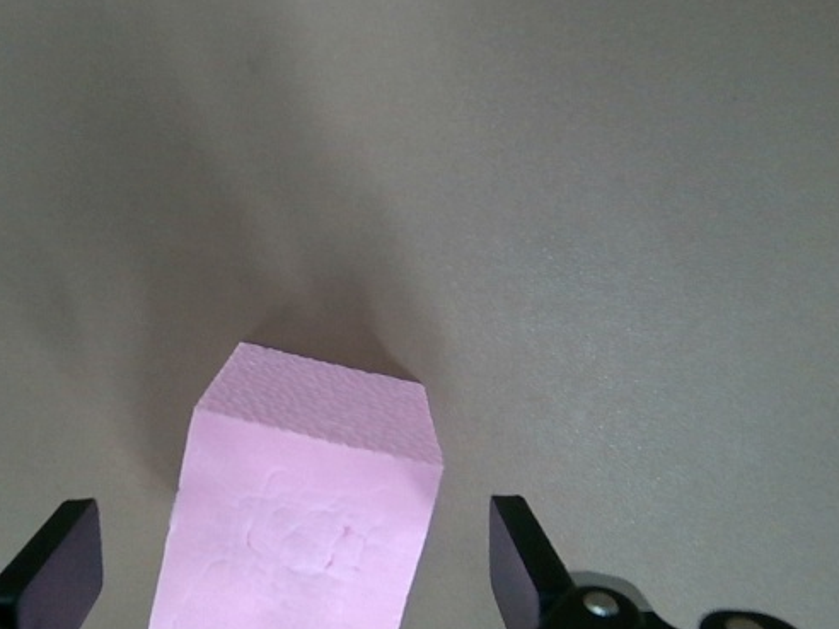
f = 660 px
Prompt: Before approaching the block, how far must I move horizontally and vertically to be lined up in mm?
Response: 4 mm right, 13 mm up

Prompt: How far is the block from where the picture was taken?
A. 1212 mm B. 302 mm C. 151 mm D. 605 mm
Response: C

